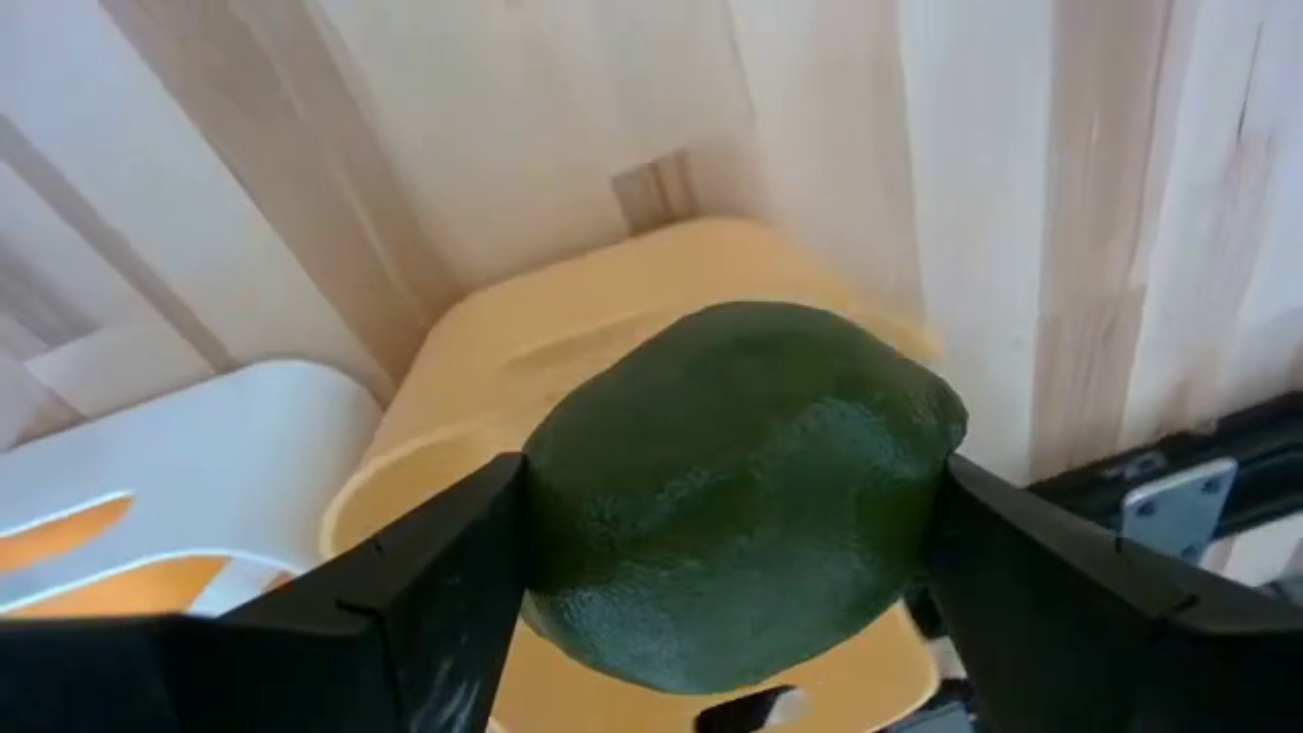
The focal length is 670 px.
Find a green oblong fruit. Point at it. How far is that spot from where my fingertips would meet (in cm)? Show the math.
Where the fingertips would meet: at (724, 483), depth ≈ 10.9 cm
Green oblong fruit: at (740, 459), depth ≈ 8.8 cm
Ahead = object depth − fingertip depth = 8.8 − 10.9 = -2.1 cm
Right of the fingertips ≈ 0.0 cm
Down from the fingertips ≈ -0.7 cm
Straight-line distance = √(ahead² + right² + down²) = √((-2.1)² + 0.0² + (-0.7)²) = 2.2 cm
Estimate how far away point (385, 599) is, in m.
0.062
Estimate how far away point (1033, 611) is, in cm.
7.5
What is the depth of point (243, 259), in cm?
18.1
